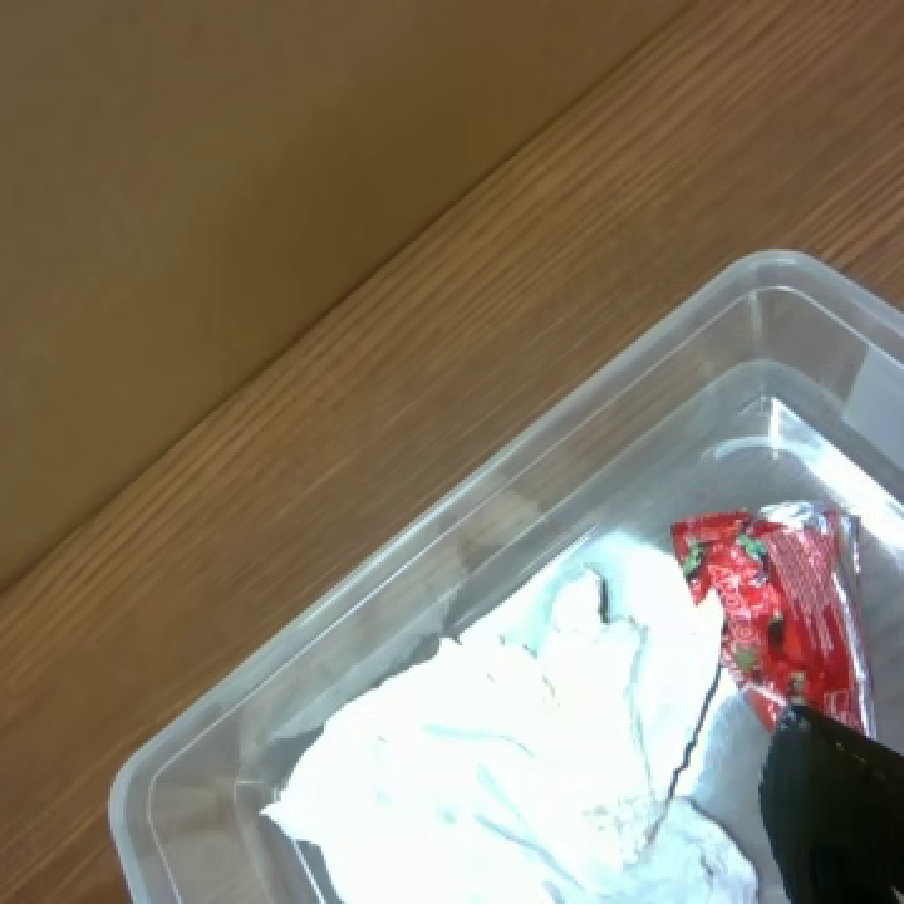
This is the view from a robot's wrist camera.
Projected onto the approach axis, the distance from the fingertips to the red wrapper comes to 19.5 centimetres.
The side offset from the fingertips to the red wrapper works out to 15.2 centimetres to the right.
